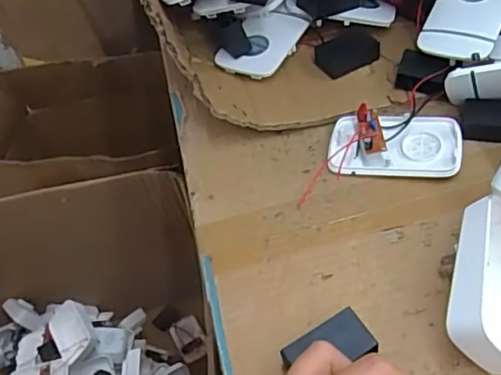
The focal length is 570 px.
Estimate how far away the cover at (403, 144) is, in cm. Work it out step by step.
Edges: (328, 145), (462, 149)
Actual span ≈ 10.0 cm
Span in the image = √((462 − 328)² + (149 − 145)²) = 134 px
Distance = focal length × actual span / span in the image = 570 × 10.0 / 134 = 42.5 cm
